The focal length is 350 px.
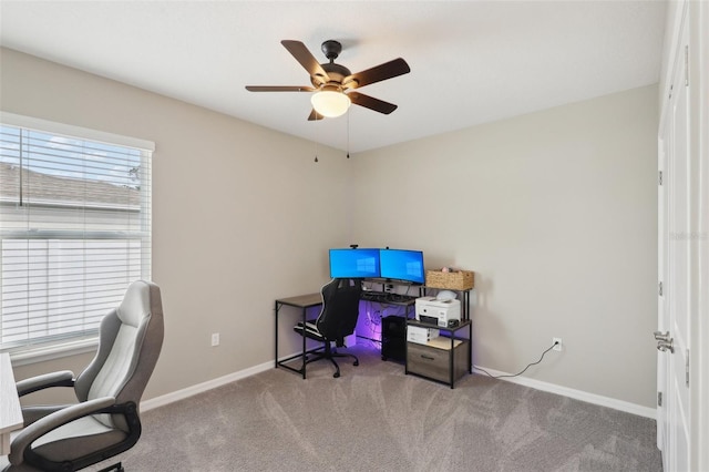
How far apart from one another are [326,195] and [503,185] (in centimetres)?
209

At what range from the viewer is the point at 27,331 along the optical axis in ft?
7.61

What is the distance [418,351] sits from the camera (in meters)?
3.52

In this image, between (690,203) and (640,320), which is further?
(640,320)

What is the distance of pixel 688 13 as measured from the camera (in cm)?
105

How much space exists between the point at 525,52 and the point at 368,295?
2.81 m

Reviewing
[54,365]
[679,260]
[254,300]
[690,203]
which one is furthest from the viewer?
[254,300]

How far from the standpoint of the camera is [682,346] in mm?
1192

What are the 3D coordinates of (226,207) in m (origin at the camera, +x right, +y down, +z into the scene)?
(-1.25, -0.28, 3.40)

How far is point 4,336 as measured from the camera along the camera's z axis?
2242mm

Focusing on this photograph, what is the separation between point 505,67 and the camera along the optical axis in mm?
2424

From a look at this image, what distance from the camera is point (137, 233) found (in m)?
2.84

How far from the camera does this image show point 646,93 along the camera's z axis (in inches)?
107

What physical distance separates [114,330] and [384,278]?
277cm

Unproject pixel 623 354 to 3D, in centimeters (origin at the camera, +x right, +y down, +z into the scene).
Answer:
(217, 95, 281)

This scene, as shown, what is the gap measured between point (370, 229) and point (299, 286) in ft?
3.90

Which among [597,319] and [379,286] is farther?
[379,286]

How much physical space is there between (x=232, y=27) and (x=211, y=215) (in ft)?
5.75

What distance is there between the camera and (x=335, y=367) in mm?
3729

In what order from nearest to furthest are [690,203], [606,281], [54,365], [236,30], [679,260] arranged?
[690,203], [679,260], [236,30], [54,365], [606,281]

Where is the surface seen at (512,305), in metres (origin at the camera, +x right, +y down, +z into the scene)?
(1.53, 0.67, 3.39)

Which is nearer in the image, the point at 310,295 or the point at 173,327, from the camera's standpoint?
the point at 173,327

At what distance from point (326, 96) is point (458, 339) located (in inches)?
106
